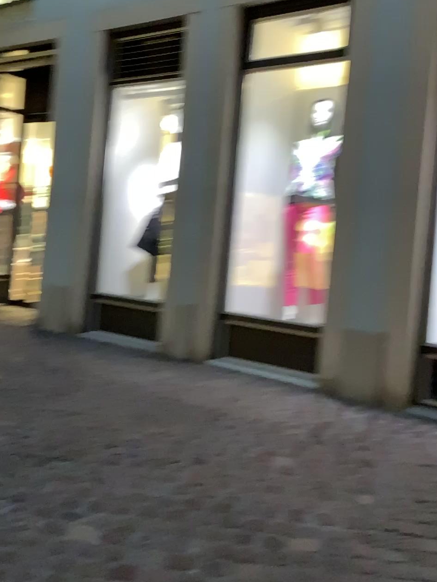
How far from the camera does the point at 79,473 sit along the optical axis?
3.14 m

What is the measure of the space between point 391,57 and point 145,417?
2590 millimetres

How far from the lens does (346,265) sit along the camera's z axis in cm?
462

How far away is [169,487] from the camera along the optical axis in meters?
3.05

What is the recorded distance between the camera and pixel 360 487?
3160 millimetres

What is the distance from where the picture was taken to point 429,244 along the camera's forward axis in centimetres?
462

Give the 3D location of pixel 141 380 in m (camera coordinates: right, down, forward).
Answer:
(-0.49, 0.57, 4.77)

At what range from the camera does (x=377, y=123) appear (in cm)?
450

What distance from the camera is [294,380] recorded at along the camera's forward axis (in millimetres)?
4988

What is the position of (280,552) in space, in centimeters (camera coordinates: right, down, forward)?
(21, 90, 259)

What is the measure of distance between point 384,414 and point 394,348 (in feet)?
1.36

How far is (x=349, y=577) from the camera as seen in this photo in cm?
246

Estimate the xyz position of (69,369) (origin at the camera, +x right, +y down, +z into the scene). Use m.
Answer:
(-1.00, 0.52, 4.95)

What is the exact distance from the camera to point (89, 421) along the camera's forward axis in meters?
3.80

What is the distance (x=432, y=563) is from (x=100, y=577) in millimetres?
1117
